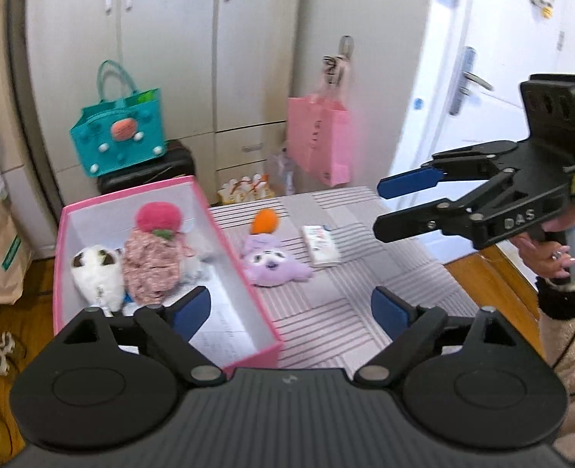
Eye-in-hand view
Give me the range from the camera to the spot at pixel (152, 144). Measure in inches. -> The camera is 32.4in from the spot at pixel (152, 144).
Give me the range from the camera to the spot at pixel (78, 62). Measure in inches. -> The camera is 25.0in from the spot at pixel (78, 62).
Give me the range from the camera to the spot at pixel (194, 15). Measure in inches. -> The camera is 29.4in from the spot at pixel (194, 15).
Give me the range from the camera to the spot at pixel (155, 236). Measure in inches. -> The camera is 12.9in from the spot at pixel (155, 236).
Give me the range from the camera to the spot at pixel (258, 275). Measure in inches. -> The camera is 15.0in from the spot at pixel (258, 275).
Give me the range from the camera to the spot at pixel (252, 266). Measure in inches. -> The camera is 15.3in from the spot at pixel (252, 266).
